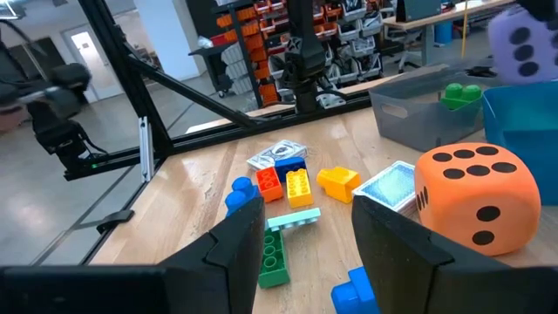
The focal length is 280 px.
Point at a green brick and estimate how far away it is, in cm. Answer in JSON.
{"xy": [274, 277], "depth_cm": 27.6}
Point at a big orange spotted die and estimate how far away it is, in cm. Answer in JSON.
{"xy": [475, 186], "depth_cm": 22.7}
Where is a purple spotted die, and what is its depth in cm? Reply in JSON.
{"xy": [524, 37], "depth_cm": 30.0}
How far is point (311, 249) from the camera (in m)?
0.319
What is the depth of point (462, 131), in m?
0.420
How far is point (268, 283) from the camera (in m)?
0.278
